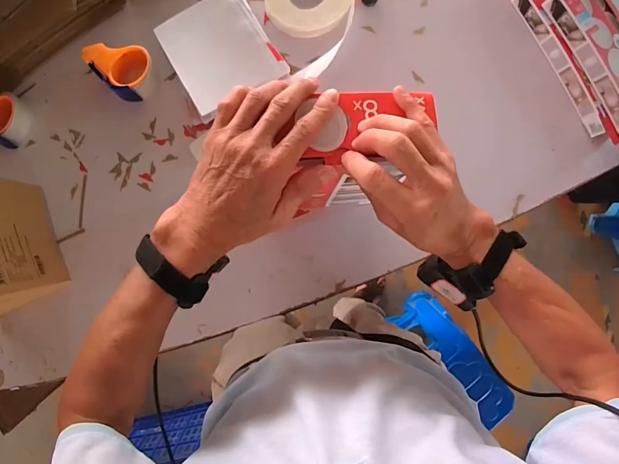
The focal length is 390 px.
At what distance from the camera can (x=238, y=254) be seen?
0.641 m

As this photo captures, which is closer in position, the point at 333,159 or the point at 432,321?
the point at 333,159

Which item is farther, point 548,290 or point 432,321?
point 432,321

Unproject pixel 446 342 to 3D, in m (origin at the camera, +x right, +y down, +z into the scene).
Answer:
(0.347, 0.297, 0.943)

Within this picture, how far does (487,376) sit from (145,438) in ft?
3.773

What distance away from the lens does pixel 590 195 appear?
1.459 metres

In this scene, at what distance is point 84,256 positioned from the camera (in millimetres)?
623

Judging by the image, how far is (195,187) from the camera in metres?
0.319

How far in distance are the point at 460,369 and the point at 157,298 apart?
0.781 meters

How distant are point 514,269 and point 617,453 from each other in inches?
7.79

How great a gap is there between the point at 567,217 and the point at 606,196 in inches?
10.72

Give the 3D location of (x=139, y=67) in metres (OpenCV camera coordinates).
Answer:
(-0.314, -0.279, 0.601)

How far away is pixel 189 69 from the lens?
0.575m

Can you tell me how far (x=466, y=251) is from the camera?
0.327 metres

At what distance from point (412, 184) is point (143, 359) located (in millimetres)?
270

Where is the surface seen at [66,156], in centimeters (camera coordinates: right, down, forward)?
(-46.6, -12.3, 62.2)

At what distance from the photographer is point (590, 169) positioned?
671 millimetres

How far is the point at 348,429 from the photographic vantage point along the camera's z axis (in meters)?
0.272

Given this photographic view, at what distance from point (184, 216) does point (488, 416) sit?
3.153 ft

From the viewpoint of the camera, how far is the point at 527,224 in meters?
1.486
